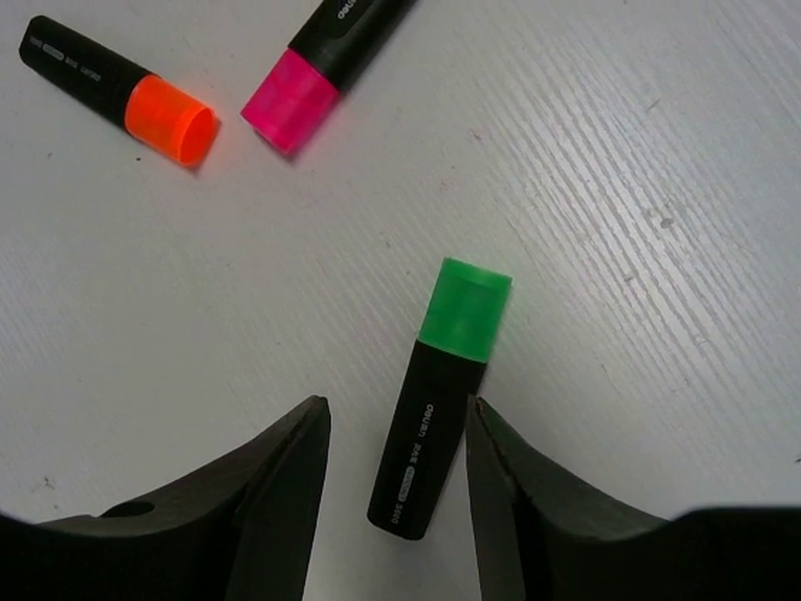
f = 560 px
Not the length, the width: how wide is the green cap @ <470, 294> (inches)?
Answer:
1.0 in
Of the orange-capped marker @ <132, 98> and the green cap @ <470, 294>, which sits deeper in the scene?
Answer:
The orange-capped marker
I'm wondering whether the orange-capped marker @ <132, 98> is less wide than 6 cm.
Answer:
Yes
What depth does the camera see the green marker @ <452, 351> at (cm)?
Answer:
19.9 cm
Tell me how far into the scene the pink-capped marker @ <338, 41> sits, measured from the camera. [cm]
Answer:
20.8 cm
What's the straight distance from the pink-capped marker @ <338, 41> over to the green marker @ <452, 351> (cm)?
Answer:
12.4 cm
